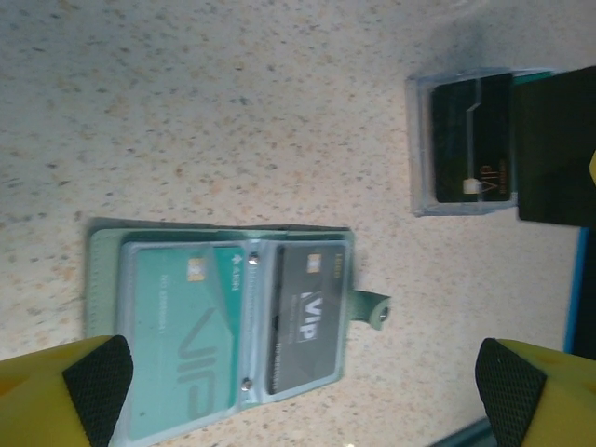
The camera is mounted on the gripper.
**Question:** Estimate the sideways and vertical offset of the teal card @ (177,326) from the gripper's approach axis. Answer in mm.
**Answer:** The in-plane displacement from the gripper axis to the teal card @ (177,326) amounts to 58 millimeters to the left and 46 millimeters down.

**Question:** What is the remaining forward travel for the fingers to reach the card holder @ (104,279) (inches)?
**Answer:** Something like 2.2 inches.

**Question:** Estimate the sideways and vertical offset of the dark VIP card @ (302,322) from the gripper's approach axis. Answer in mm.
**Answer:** Move 1 millimeter to the left and 77 millimeters down.

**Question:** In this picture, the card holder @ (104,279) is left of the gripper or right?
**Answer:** Pretty sure it's left.

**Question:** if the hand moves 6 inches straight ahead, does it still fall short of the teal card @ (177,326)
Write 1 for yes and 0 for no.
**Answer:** 0

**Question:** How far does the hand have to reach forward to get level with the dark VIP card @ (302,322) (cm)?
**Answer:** Approx. 9.7 centimeters.

